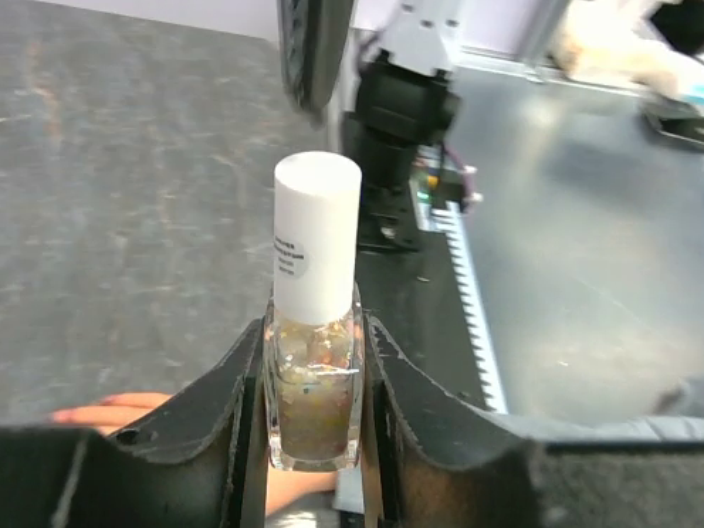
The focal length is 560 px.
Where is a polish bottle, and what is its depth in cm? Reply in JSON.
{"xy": [312, 318], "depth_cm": 11.1}
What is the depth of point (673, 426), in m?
0.38
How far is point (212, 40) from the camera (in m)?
0.69
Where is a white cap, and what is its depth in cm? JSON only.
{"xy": [317, 183], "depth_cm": 9.6}
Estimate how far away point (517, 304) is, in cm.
50.1
